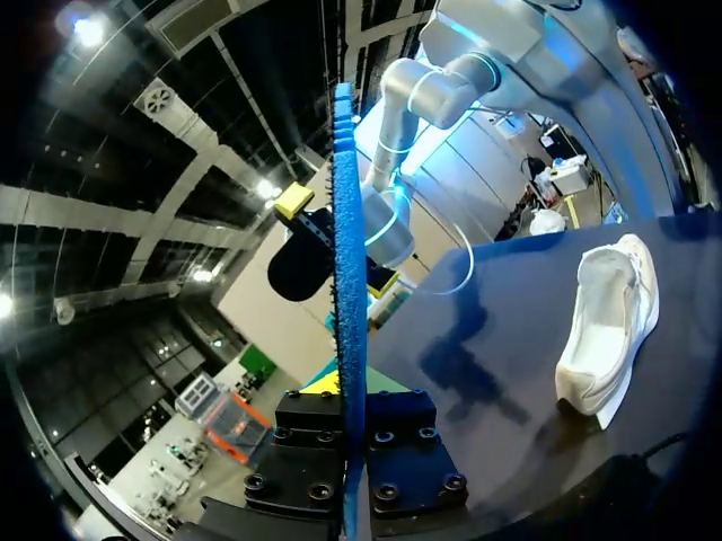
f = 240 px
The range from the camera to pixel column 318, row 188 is 7.3 feet.
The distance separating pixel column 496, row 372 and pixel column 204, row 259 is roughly 27.9 feet.
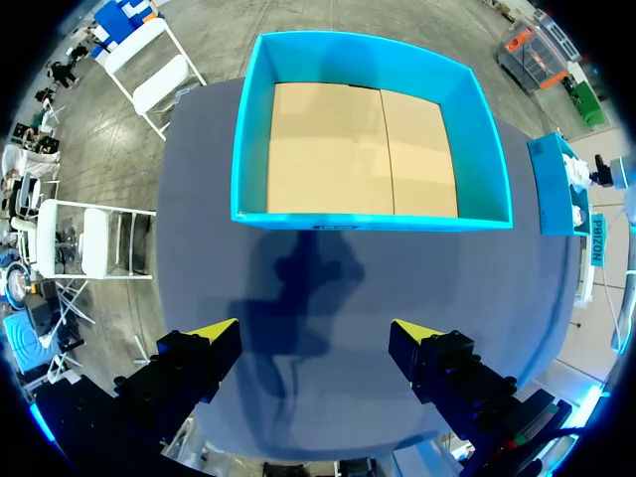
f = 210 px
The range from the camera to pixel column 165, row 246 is 1.1 feet.
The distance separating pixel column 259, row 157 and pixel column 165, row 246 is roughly 0.8 feet.
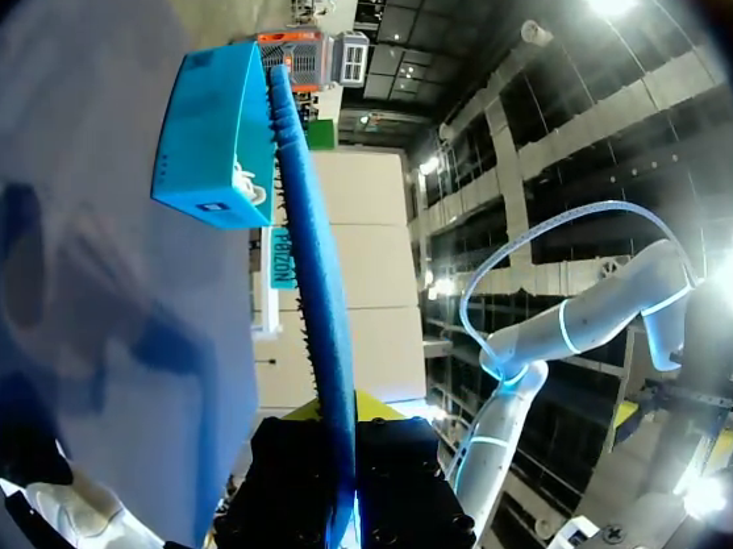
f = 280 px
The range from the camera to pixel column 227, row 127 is 1.1 feet.
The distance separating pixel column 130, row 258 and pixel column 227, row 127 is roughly 0.8 feet.
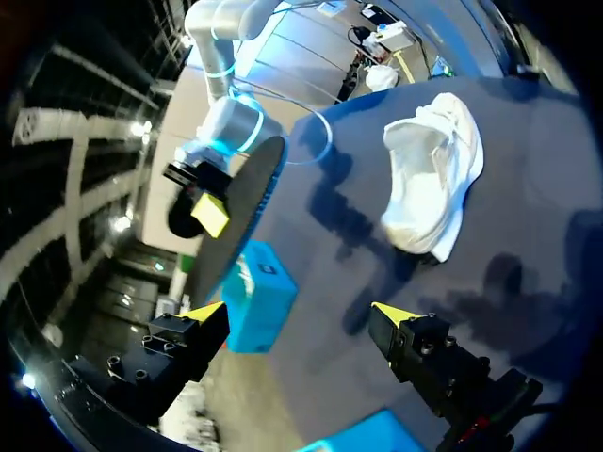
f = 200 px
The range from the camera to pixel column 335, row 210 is 1.7 feet.
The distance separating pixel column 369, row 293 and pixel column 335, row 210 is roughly 0.8 feet.
